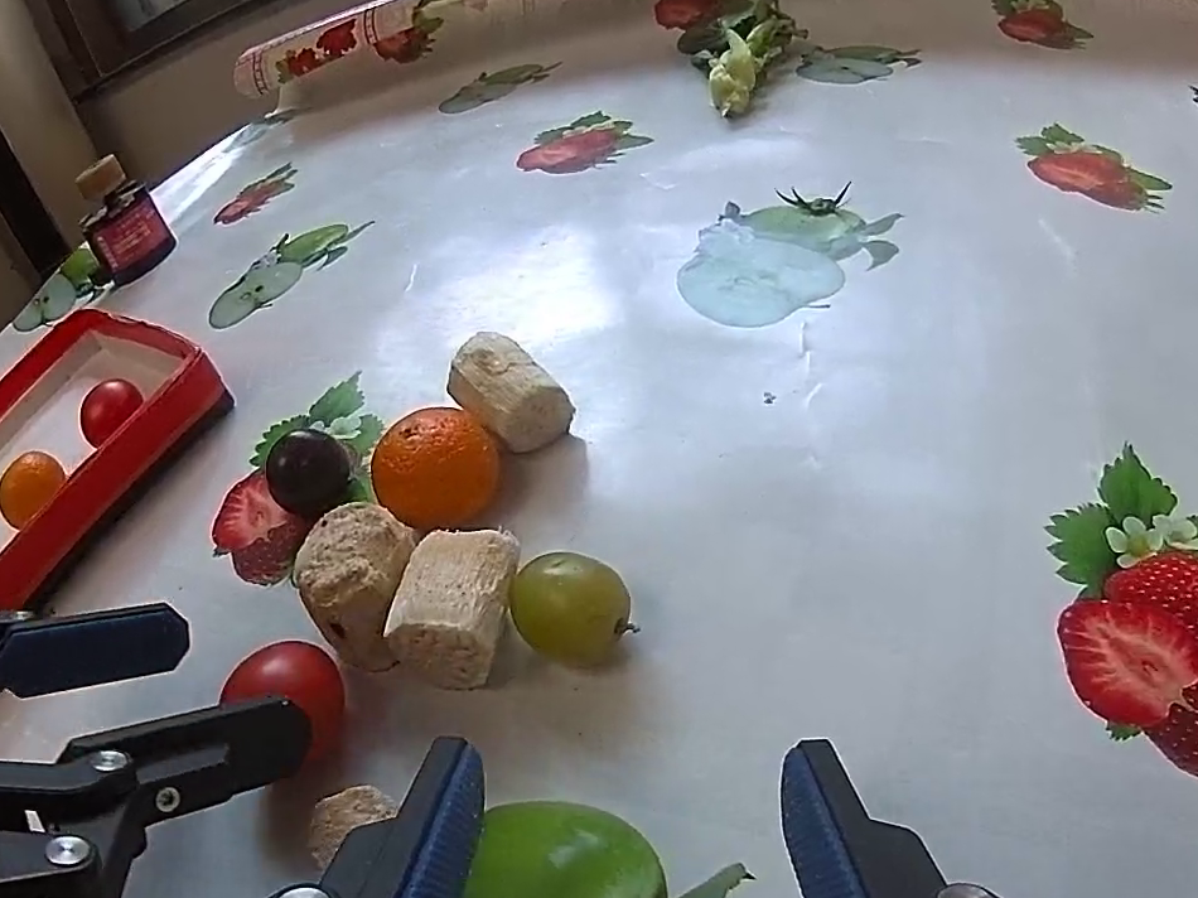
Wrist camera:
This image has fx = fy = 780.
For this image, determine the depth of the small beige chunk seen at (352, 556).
about 0.186 m
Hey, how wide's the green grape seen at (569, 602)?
about 0.028 m
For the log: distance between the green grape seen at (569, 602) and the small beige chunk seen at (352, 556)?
about 0.059 m
